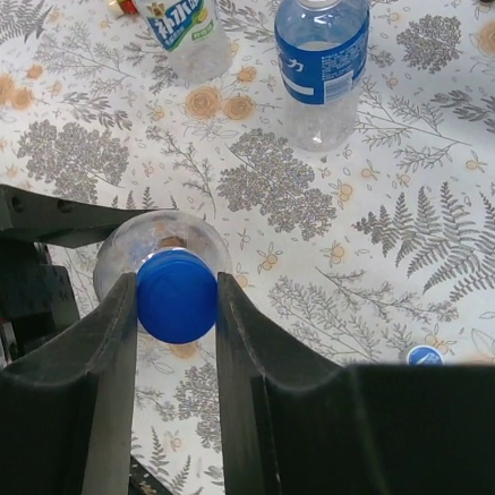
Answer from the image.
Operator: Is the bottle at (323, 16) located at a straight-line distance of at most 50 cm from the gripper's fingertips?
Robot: yep
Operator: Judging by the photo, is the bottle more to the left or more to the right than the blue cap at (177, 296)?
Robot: right
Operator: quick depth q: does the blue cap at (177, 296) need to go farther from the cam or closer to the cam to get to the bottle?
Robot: farther
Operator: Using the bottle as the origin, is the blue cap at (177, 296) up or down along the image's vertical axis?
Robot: down
